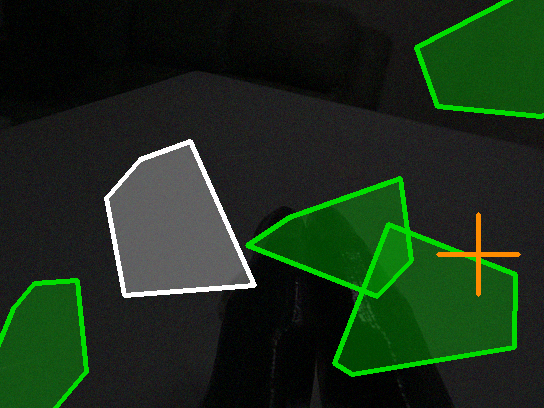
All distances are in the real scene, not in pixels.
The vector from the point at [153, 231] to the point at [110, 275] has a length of 2 in.
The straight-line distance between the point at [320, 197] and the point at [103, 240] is 8 in.
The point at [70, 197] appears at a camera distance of 12 in.
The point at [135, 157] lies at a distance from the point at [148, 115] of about 6 in.
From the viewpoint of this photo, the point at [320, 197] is 14 in away.
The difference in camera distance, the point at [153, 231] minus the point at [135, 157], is -4 in.
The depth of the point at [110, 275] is 9 in.
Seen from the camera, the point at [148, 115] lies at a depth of 20 in.
